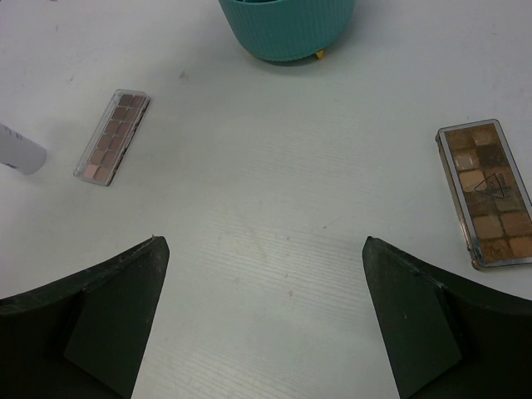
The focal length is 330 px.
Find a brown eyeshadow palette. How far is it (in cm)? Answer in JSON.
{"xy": [492, 201], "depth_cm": 27.0}
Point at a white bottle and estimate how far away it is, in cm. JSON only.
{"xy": [21, 154], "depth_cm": 40.9}
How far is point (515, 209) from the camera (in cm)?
26.4
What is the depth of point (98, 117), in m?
0.438
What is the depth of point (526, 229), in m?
0.257
